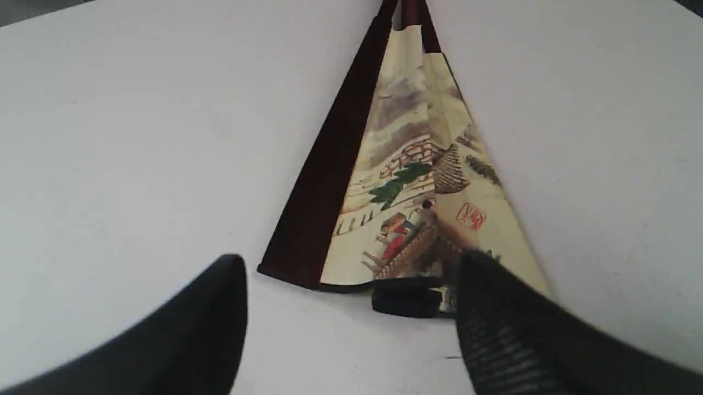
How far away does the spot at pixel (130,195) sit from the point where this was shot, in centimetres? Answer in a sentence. The camera is separated from the spot at pixel (130,195) by 25.5 cm.
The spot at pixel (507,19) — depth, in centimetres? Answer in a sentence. From the viewpoint of this photo, the spot at pixel (507,19) is 41.5 cm away.
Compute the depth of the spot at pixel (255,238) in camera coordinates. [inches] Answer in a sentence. In this image, the depth of the spot at pixel (255,238) is roughly 10.0 in.
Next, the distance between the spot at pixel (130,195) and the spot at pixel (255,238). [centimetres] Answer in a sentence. Going straight from the spot at pixel (130,195) to the spot at pixel (255,238) covers 6.8 cm.
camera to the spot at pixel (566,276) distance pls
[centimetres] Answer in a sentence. The spot at pixel (566,276) appears at a camera distance of 27.0 cm.
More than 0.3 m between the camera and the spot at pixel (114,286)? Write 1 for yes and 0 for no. 0
